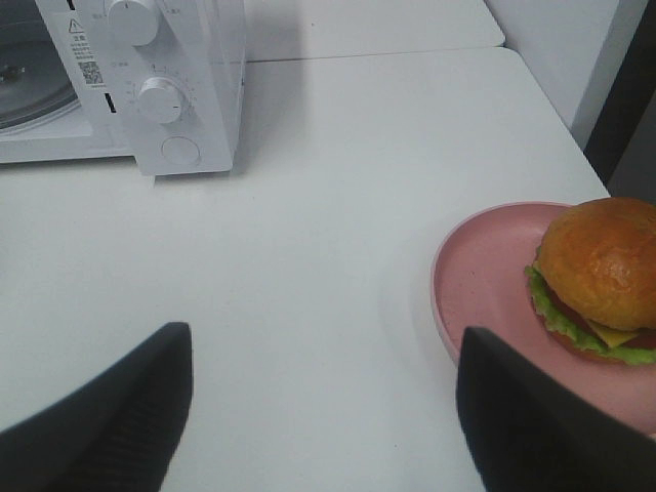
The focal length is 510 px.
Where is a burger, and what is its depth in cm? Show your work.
Position in the image: (597, 280)
Endpoints: (590, 201), (590, 358)
Span in pixels = 358 - 201 = 157 px
Actual span: about 11.4 cm
Depth = focal length * actual span / span in pixels = 510 * 11.4 / 157 = 37.0 cm
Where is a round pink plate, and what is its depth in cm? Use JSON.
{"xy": [482, 278], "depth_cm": 42.4}
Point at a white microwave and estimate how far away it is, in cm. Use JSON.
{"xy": [186, 92], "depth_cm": 44.8}
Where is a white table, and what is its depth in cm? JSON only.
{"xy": [328, 236], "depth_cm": 46.6}
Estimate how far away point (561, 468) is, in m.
0.08
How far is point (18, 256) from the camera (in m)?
0.47
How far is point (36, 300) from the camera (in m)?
0.43
